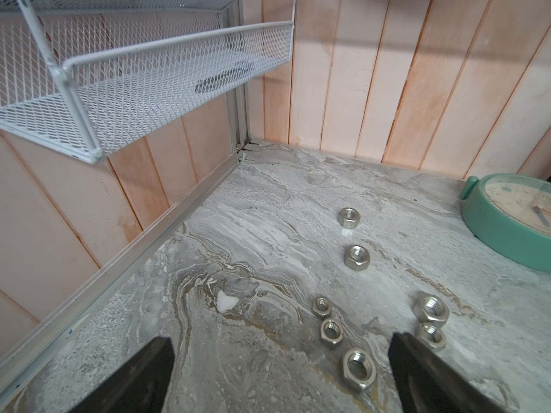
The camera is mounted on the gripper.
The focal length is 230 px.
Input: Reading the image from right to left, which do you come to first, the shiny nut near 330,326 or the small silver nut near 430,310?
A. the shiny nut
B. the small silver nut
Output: B
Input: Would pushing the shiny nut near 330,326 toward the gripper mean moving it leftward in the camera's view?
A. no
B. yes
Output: B
